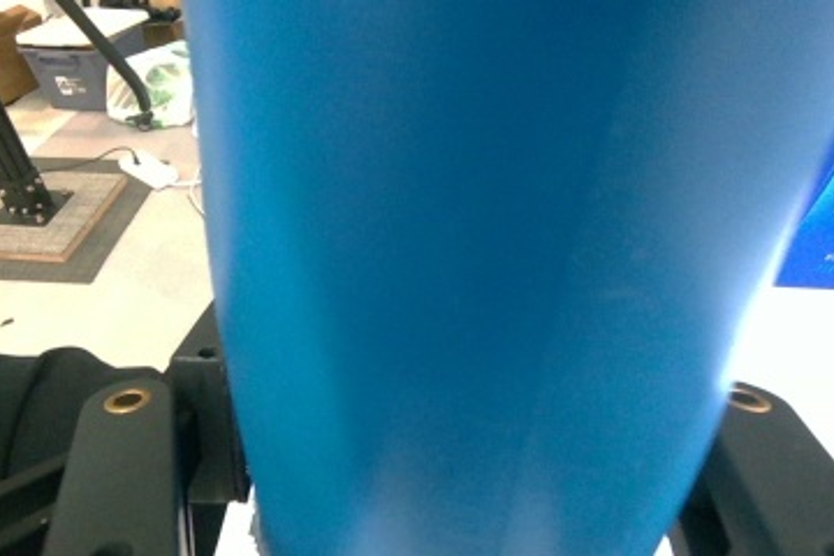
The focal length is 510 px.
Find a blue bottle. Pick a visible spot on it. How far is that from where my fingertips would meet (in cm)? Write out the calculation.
Where the fingertips would meet: pixel (398, 306), depth ≈ 11.2 cm
Blue bottle: pixel (510, 172), depth ≈ 3.8 cm
Ahead = object depth - fingertip depth = 3.8 - 11.2 = -7.4 cm
Right of the fingertips ≈ 0.3 cm
Down from the fingertips ≈ -1.4 cm
Total distance = √(ahead² + right² + down²) = √((-7.4)² + 0.3² + (-1.4)²) = 7.5 cm
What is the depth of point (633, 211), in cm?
3.9
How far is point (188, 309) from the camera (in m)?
1.26
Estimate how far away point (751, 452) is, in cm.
6.3
